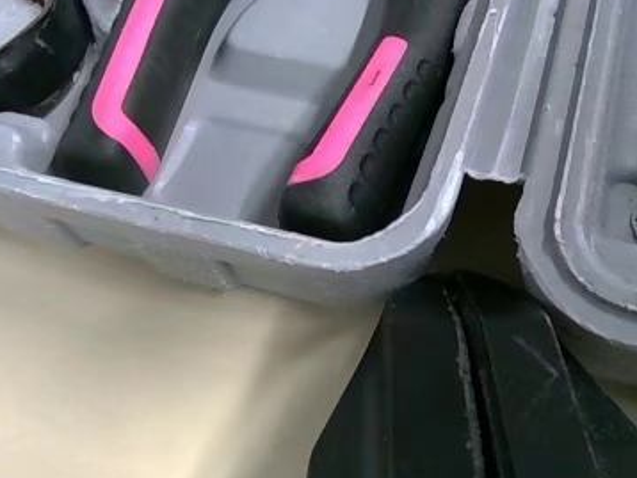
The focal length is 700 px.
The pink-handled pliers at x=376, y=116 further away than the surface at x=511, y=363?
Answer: Yes
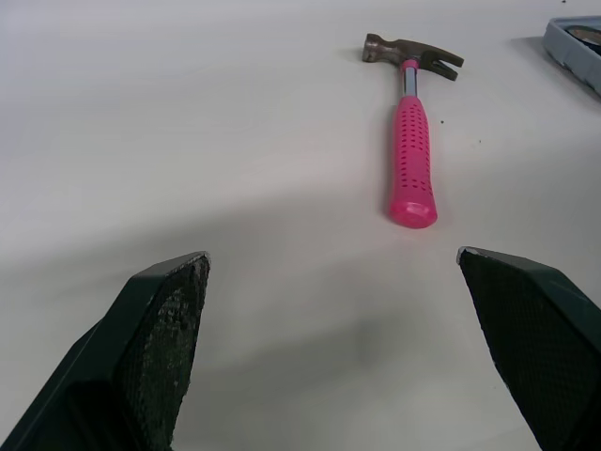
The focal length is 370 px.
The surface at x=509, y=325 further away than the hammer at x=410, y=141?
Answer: No
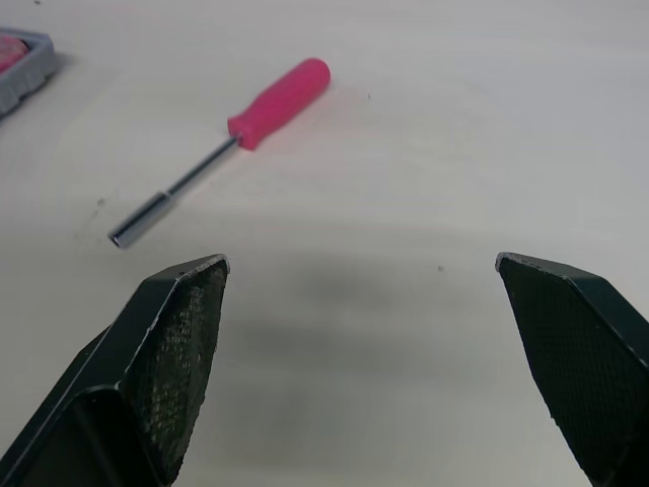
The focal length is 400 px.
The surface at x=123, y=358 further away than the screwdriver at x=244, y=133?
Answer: No
